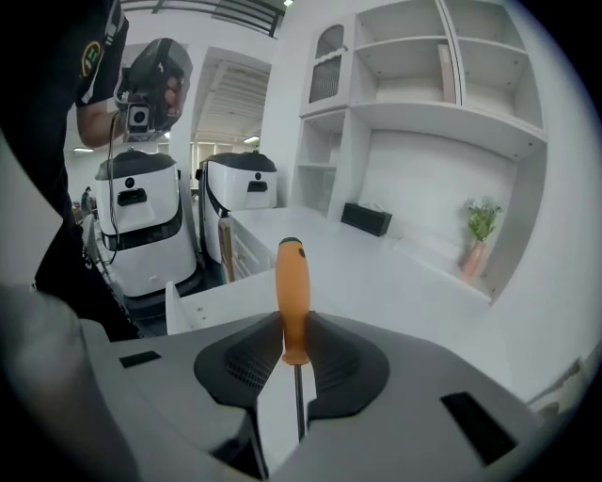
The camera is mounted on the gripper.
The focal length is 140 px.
the orange handle near [292, 264] aperture needed - 2.4 cm
